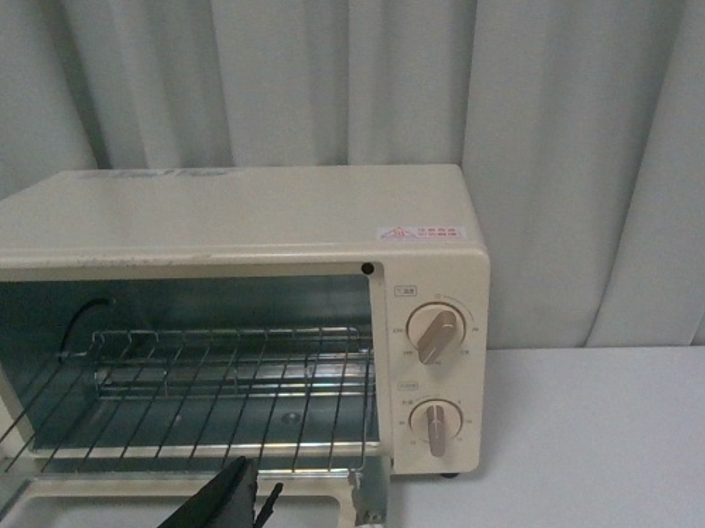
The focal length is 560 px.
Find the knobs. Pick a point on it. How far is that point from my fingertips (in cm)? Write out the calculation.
Where the fingertips would meet: pixel (460, 460), depth ≈ 10.0 cm
Knobs: pixel (437, 333), depth ≈ 33.6 cm
Forward = object depth - fingertip depth = 33.6 - 10.0 = 23.6 cm
Right of the fingertips ≈ 0.4 cm
Down from the fingertips ≈ -2.3 cm
Total distance = sqrt(forward^2 + right^2 + down^2) = sqrt(23.6^2 + 0.4^2 + (-2.3)^2) = 23.7 cm
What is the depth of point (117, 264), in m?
0.324
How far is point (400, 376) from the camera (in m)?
0.370
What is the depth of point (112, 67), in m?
0.468
